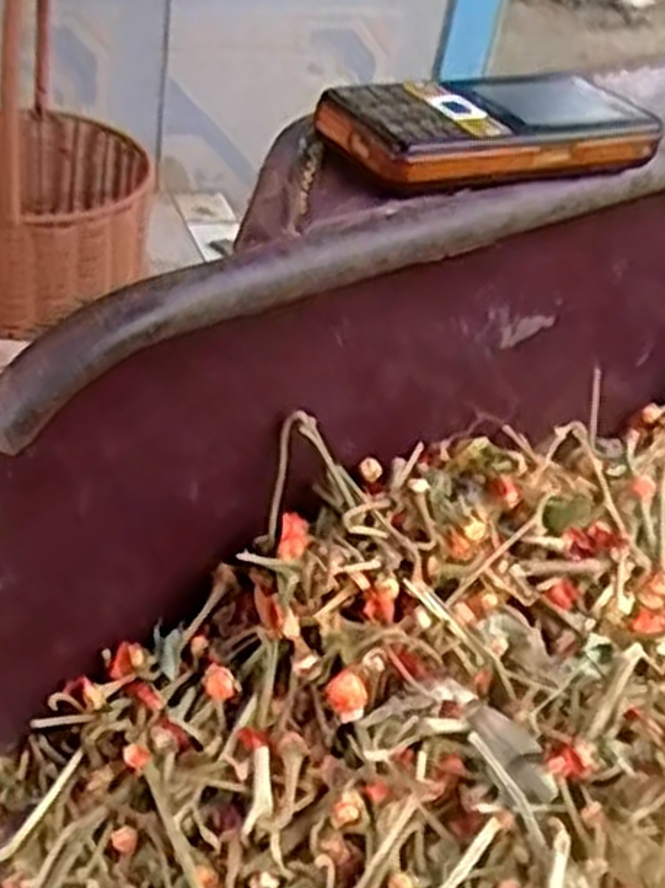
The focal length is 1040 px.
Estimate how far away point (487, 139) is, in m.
0.387
